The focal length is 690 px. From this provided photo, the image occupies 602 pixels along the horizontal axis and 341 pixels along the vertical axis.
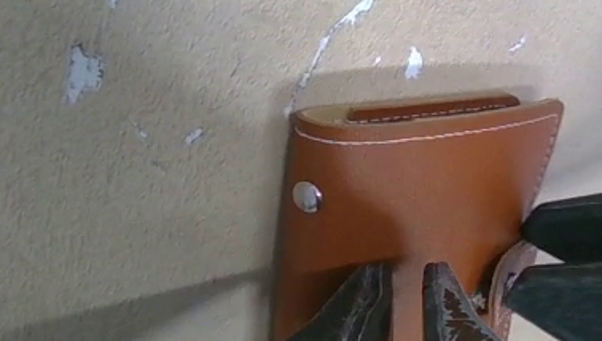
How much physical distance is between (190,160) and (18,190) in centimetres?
2.8

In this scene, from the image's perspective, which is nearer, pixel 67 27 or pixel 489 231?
pixel 67 27

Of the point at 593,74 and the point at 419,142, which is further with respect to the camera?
the point at 593,74

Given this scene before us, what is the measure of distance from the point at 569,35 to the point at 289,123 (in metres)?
0.093

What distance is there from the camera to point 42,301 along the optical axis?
12.7 cm

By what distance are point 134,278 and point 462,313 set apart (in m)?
0.062

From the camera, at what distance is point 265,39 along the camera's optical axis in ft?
0.426

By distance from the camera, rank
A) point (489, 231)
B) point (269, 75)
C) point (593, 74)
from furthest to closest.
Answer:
point (593, 74), point (489, 231), point (269, 75)

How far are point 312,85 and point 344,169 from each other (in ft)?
0.060

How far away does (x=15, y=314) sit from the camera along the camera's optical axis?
12.5cm

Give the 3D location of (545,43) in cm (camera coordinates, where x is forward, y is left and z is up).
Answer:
(17.8, -6.6, 3.5)

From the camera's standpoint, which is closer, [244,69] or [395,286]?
[244,69]

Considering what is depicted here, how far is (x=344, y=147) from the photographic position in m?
0.138

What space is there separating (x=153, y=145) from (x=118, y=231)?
0.66 inches

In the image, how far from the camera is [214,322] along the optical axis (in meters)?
0.150

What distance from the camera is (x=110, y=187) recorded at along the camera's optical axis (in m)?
0.125

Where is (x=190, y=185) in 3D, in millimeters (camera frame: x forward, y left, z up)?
(134, 20, -3)

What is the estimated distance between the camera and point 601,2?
0.186m

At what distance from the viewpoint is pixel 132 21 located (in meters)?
0.116

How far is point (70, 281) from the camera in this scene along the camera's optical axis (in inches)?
5.04

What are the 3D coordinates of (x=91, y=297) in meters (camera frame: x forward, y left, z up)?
(0.132, 0.036, -0.022)

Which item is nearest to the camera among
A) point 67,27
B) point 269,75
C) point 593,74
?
point 67,27
